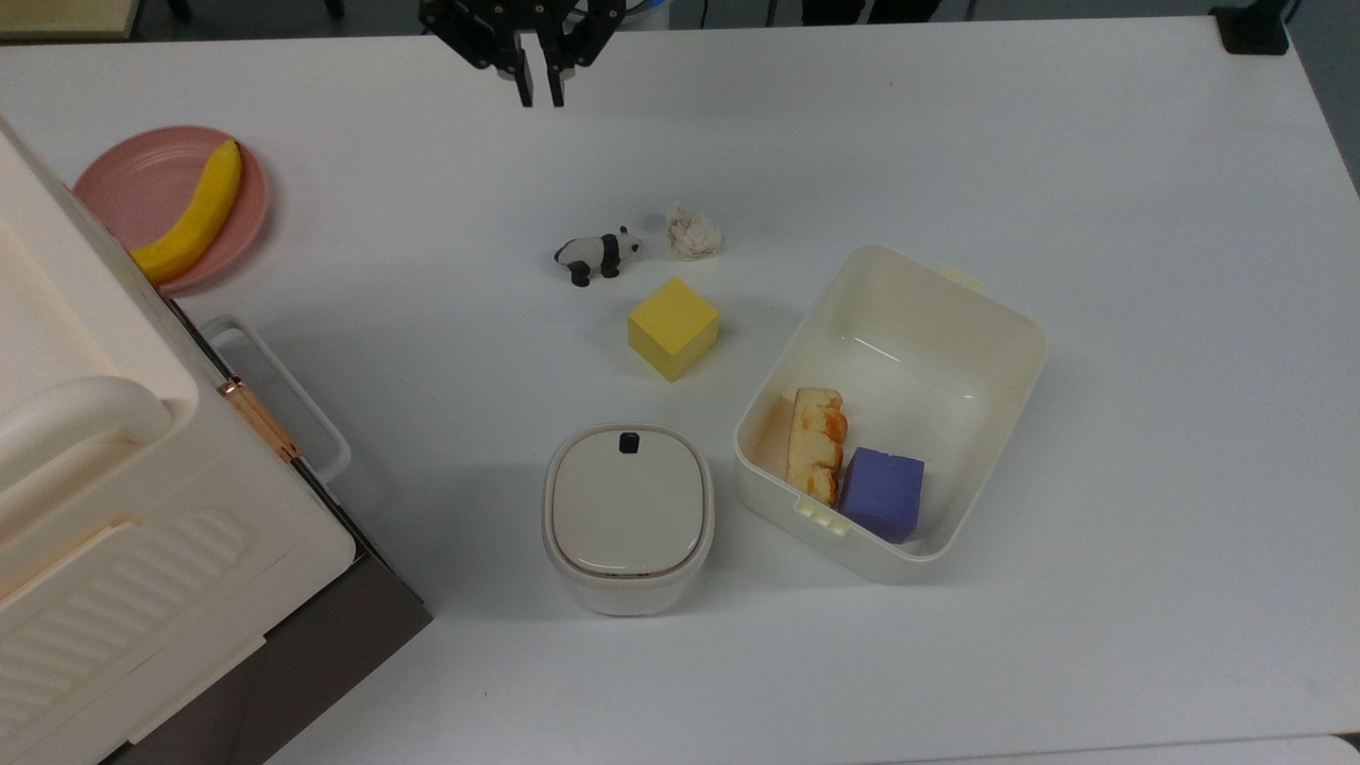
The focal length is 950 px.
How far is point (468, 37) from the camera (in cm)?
62.0
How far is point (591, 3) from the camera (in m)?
0.60
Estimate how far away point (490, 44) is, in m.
0.64
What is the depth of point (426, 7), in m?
0.59
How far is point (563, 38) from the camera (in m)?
0.64
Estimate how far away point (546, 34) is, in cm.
60.7
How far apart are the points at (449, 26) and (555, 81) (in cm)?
8.2
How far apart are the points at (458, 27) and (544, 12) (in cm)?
6.5
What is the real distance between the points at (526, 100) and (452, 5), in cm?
9.1
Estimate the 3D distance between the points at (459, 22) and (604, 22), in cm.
9.5
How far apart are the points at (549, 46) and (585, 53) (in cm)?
2.6
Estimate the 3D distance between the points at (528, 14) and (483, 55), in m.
0.05
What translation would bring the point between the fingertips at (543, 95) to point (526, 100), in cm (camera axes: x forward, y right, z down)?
-1.1, -1.1, 0.7
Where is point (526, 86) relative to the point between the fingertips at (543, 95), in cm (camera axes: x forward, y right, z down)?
-2.1, -0.9, 0.0
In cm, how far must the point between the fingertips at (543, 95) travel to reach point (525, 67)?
2.6
